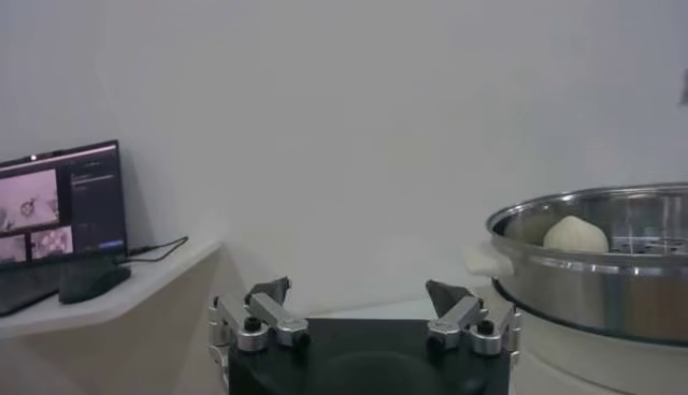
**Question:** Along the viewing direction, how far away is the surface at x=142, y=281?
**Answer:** 55.3 centimetres

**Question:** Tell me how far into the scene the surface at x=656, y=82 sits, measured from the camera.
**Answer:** 67.3 centimetres

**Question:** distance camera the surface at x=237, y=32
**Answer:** 73.6 centimetres

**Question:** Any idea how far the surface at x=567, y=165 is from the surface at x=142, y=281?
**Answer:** 80.6 centimetres

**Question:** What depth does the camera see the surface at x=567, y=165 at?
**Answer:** 70.7 centimetres

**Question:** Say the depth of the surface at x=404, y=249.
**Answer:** 75.5 centimetres

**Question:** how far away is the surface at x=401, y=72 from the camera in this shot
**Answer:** 71.6 centimetres

